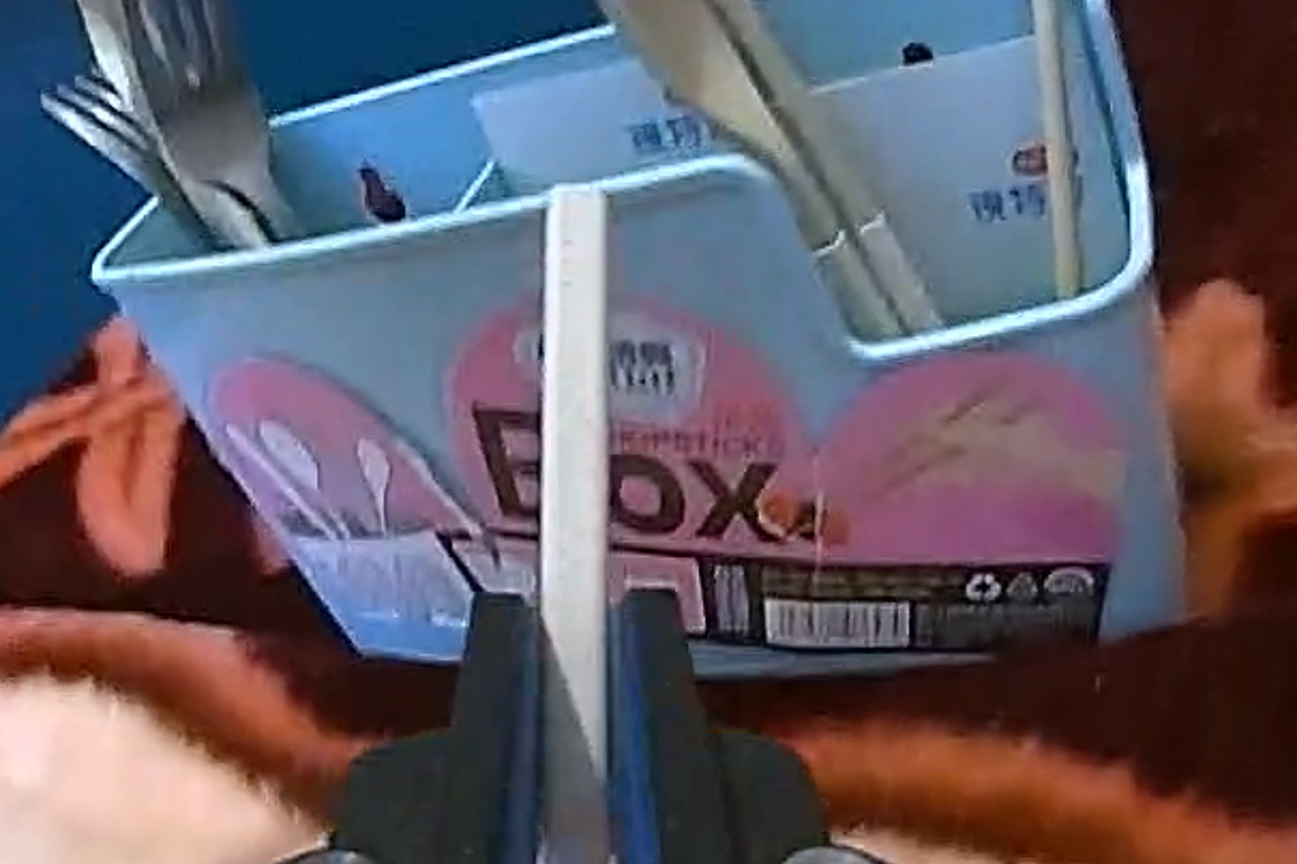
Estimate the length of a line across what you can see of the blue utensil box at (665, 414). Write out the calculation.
True size ≈ 12.4 cm
Edge pixels: (578, 36), (724, 671)
Apparent size = sqrt((724 - 578)^2 + (671 - 36)^2) = 652 px
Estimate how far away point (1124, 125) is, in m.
0.20
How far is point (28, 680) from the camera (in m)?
0.33
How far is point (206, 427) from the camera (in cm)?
26.4
